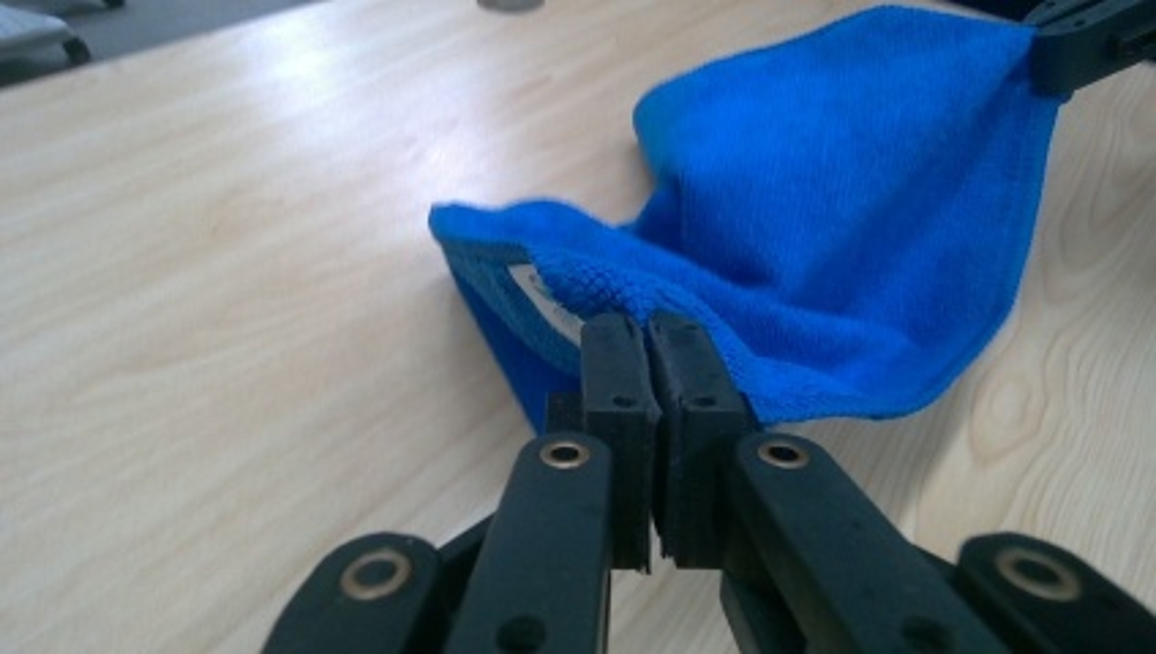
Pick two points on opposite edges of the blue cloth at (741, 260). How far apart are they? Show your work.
Real span ~ 20.1 cm
Endpoints: (491, 345), (1046, 157)
Apparent span = sqrt((1046 - 491)**2 + (345 - 157)**2) = 586 px
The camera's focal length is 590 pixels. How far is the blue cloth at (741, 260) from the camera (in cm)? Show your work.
Depth = focal length * real span / apparent span = 590 * 20.1 / 586 = 20.2 cm
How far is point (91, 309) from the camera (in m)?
0.22
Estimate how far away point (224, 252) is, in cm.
24.3
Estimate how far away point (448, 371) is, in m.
0.21
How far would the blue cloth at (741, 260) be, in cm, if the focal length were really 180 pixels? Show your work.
Depth = focal length * real span / apparent span = 180 * 20.1 / 586 = 6.2 cm
